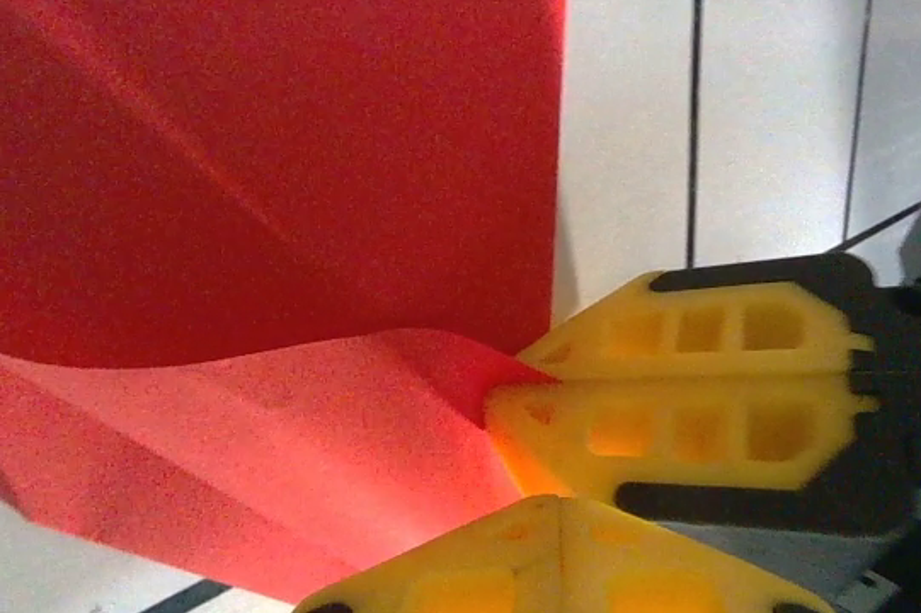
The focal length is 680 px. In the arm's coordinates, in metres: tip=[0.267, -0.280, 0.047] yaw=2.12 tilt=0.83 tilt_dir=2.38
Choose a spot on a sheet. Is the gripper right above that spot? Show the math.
Sheet: at (273, 96)
Where the gripper would land: (407, 449)
Error right in the picture ≈ -0.017 m
Error up in the picture ≈ 0.058 m
Picture right, in the arm's axes = (cos(yaw), sin(yaw)) = (cos(2.12), sin(2.12)) = (-0.522, 0.853)
Picture up, in the arm's axes = (-sin(yaw), cos(yaw)) = (-0.853, -0.522)
Move = error right · picture right + error up · picture up = -0.017 · (-0.522, 0.853) + 0.058 · (-0.853, -0.522) = (-0.041, -0.045) m
Target = tip + move = (0.267, -0.280) + (-0.041, -0.045) = (0.226, -0.325) m
Distance to move = √((-0.041)² + (-0.045)²) = 0.061 m
Lined up (within 0.02 m)? 0.061 ≥ 0.02, so no
